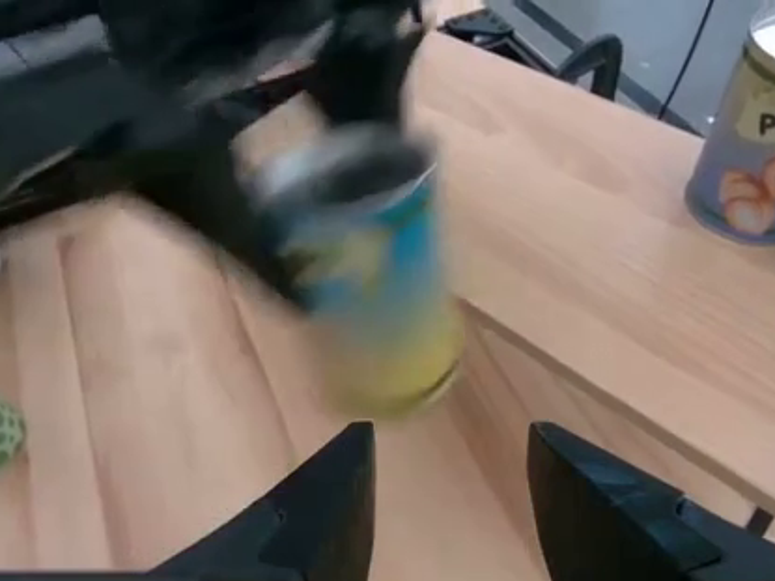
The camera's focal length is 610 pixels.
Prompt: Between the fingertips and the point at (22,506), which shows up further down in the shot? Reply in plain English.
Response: The point at (22,506) is further down in the shot.

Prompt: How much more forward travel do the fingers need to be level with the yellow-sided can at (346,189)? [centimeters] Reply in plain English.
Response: The gripper's remaining advance to be level with the yellow-sided can at (346,189) is 10.9 centimetres.

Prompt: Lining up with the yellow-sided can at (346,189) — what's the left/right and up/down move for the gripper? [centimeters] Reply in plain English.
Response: The in-plane displacement between the gripper axis and the yellow-sided can at (346,189) amounts to 3.0 centimetres left and 3.1 centimetres up.

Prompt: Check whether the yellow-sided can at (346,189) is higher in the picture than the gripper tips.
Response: Yes.

